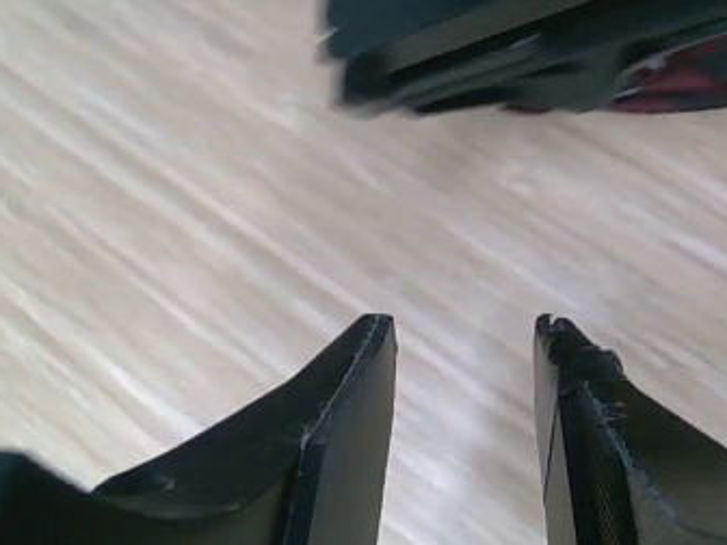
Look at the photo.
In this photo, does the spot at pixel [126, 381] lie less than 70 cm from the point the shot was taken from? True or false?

true

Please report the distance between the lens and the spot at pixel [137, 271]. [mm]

280 mm

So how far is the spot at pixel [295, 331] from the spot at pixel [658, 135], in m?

0.122 m

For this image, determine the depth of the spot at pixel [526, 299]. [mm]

241 mm

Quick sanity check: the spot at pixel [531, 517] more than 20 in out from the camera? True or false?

false

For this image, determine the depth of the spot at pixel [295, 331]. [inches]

10.3 in

